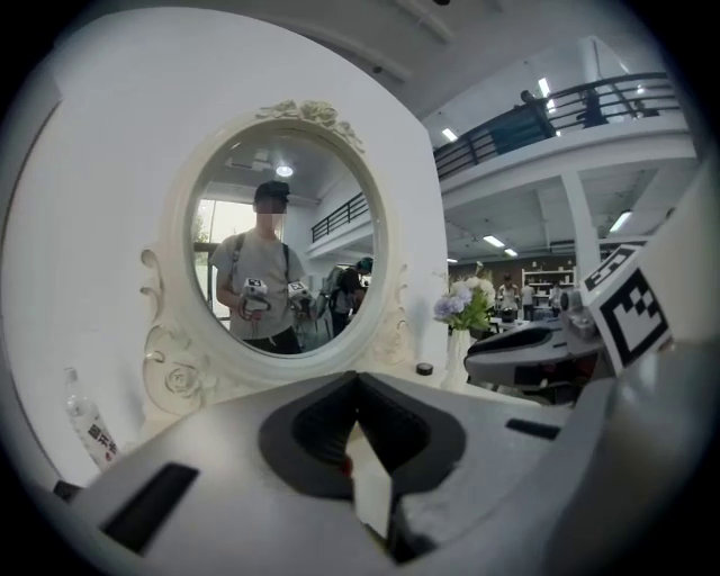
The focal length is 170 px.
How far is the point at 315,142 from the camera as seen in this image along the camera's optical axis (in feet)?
1.239

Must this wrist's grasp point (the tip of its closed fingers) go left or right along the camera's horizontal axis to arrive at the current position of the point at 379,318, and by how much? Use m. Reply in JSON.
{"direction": "right", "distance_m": 0.050}

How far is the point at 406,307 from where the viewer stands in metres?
0.517

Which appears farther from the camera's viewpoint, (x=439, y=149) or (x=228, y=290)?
(x=439, y=149)

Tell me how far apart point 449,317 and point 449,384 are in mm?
222

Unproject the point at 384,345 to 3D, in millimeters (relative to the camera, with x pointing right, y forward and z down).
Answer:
(74, 458, 165)

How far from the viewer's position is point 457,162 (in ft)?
7.794

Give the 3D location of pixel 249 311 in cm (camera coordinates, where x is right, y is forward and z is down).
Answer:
(-21.8, 30.6, 4.8)

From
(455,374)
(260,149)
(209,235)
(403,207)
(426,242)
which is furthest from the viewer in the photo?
(426,242)

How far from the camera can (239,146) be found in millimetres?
265

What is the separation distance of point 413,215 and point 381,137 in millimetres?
307

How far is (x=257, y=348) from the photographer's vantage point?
0.306m

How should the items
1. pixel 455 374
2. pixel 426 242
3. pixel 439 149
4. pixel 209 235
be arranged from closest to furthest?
pixel 209 235
pixel 455 374
pixel 426 242
pixel 439 149

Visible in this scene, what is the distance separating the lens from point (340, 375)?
0.099 meters

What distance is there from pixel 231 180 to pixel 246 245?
0.508ft

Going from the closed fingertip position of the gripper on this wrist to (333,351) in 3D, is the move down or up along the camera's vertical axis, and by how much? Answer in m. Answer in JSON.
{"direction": "down", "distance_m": 0.096}

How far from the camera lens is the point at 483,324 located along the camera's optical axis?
0.427 m

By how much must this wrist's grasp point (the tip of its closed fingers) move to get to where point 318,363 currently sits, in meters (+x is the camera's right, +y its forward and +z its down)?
(-0.092, 0.236, 0.114)

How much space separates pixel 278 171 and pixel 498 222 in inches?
181.98

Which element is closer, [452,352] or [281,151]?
[281,151]

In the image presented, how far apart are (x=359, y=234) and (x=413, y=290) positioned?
266mm

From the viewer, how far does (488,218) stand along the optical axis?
10.000 feet

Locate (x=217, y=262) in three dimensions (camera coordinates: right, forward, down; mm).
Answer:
(-272, 274, -48)

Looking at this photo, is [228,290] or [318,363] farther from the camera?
[318,363]

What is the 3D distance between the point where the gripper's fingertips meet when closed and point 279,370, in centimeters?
27.3

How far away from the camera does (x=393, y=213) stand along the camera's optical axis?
0.480 m

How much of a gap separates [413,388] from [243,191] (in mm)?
439
